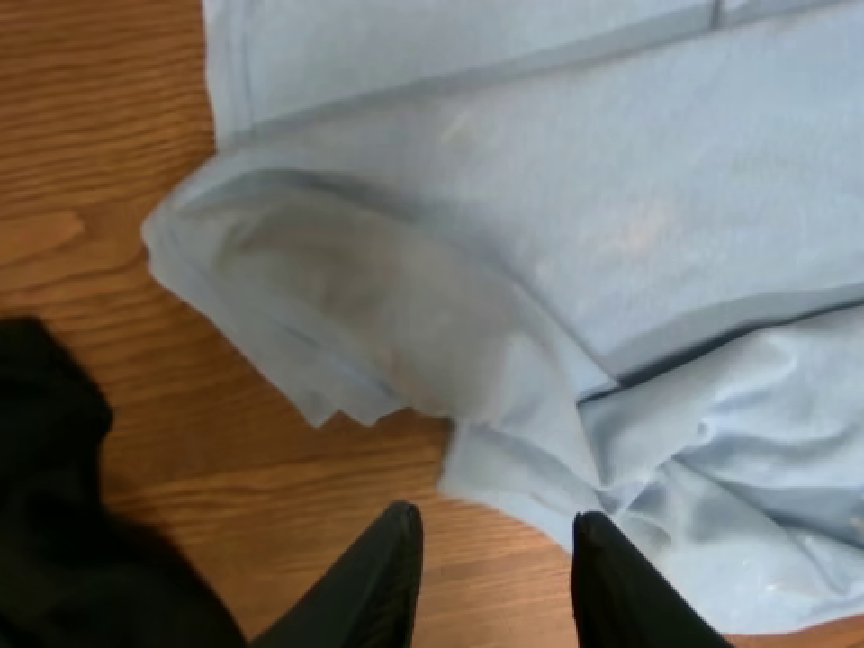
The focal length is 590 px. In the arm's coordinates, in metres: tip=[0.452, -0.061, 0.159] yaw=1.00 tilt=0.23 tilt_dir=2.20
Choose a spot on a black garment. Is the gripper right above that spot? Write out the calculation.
Black garment: pixel (49, 576)
Going straight down, the gripper lands at: (467, 316)
Offset right in the image ≈ -0.170 m
Offset up in the image ≈ -0.101 m
Image right, in the arm's axes = (cos(yaw), sin(yaw)) = (cos(1.00), sin(1.00)) = (0.540, 0.841)
Image up, in the arm's axes = (-sin(yaw), cos(yaw)) = (-0.841, 0.540)
Move = offset right × image right + offset up × image up = -0.170 × (0.540, 0.841) + (-0.101) × (-0.841, 0.540) = (-0.007, -0.198) m
Goal = tip + move = (0.452, -0.061) + (-0.007, -0.198) = (0.445, -0.259) m
Distance to move = √((-0.007)² + (-0.198)²) = 0.198 m
Lined up (within 0.02 m)? 0.198 ≥ 0.02, so no
